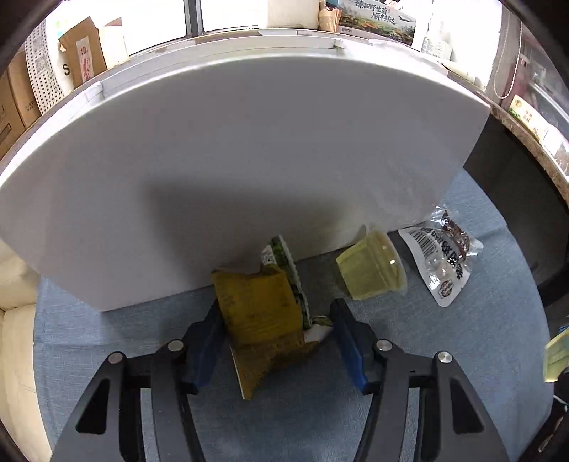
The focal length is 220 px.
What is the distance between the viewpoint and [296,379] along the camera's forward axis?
0.105 m

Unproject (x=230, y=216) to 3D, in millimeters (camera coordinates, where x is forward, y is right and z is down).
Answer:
(87, -20, -12)

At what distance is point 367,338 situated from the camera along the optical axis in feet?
0.269

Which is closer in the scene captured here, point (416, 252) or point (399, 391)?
point (399, 391)

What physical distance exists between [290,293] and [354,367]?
4.5 centimetres

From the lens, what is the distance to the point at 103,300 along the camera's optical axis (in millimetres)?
106

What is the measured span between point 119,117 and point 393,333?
16.5 cm

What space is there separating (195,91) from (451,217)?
232mm

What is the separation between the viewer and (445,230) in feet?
0.473

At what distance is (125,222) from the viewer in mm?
68

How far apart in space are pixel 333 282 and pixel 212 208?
0.091 meters

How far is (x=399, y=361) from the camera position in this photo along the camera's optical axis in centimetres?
6.5

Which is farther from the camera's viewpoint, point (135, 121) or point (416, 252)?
point (416, 252)

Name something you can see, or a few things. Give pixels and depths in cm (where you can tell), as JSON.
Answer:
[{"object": "yellow jelly cup", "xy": [372, 273], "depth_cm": 11.3}, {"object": "cream cushion", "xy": [14, 320]}, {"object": "white box", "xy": [249, 142], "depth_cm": 6.1}, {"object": "yellow-green snack packet", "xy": [259, 313], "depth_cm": 9.8}]

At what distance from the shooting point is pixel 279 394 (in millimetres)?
101

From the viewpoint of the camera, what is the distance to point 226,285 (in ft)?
0.338

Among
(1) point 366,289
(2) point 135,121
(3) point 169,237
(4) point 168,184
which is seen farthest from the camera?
(1) point 366,289

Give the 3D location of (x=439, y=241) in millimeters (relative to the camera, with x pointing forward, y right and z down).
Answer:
(134, 120, -4)
